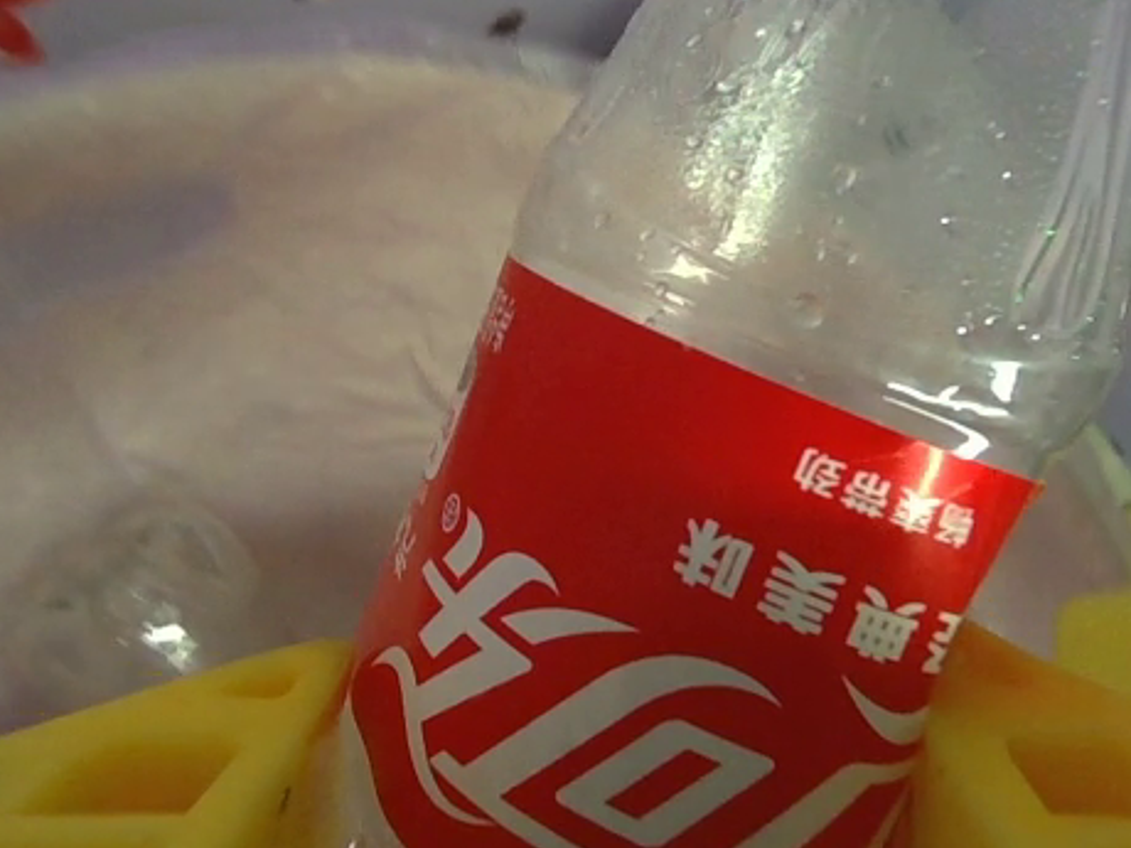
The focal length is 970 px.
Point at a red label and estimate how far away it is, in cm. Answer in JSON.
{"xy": [679, 586], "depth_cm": 6.6}
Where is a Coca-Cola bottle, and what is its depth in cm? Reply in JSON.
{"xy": [800, 333], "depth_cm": 6.9}
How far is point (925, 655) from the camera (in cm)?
7.0
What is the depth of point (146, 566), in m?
0.269
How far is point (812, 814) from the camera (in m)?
0.061
